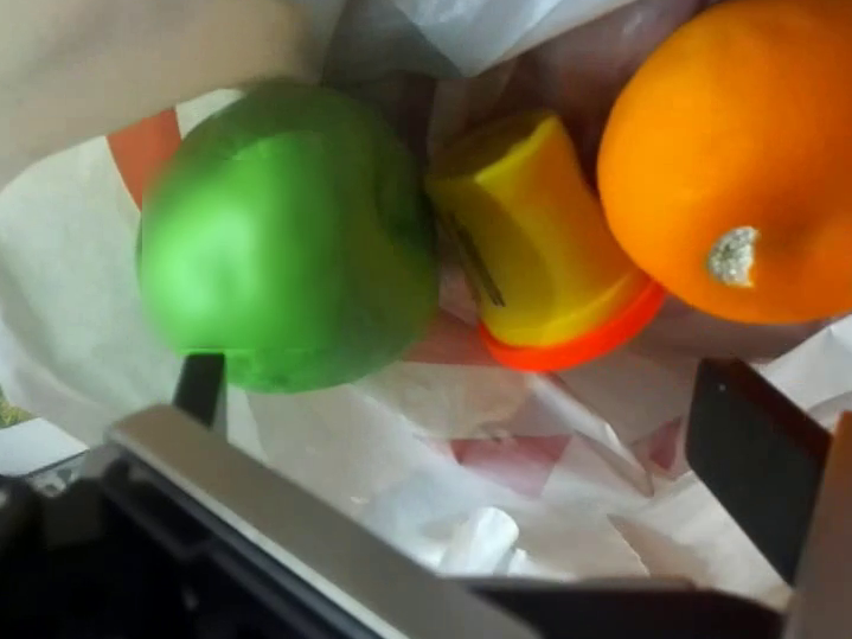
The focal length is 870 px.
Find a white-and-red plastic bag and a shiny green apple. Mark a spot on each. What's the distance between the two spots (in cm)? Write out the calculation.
White-and-red plastic bag: at (128, 11), depth ~ 17.3 cm
Shiny green apple: at (288, 241), depth ~ 17.5 cm
Difference in the image plane ~ 5.6 cm
Depth difference = 17.5 - 17.3 = 0.2 cm
Total distance = sqrt(difference in the image plane**2 + depth difference**2) = sqrt(5.6**2 + 0.2**2) = 5.6 cm
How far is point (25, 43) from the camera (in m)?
0.171
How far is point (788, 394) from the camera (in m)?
0.242
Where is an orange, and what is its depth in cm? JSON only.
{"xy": [798, 153], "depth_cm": 16.5}
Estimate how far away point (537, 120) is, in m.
0.211
